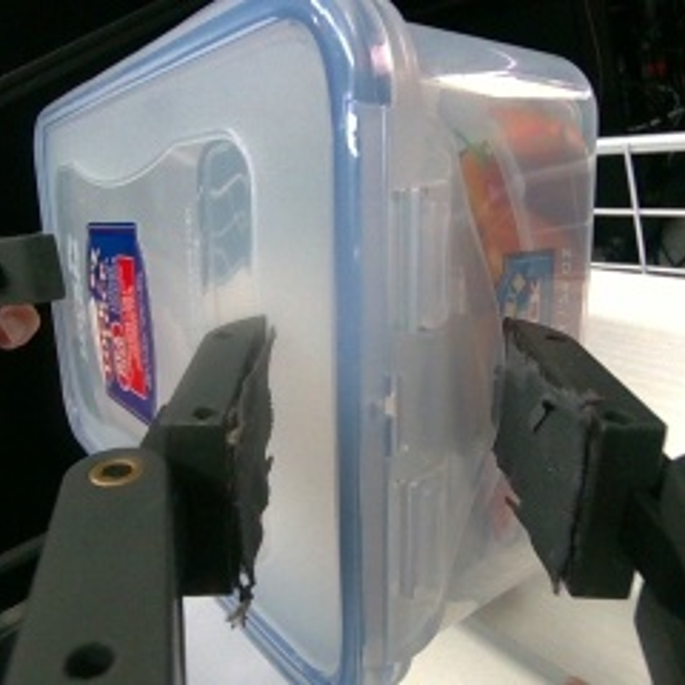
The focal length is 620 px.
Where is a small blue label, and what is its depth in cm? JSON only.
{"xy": [115, 255], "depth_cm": 20.1}
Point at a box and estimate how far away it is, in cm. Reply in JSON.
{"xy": [315, 169], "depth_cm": 8.9}
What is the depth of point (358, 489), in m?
0.089
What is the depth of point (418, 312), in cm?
8.8
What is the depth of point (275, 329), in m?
0.109
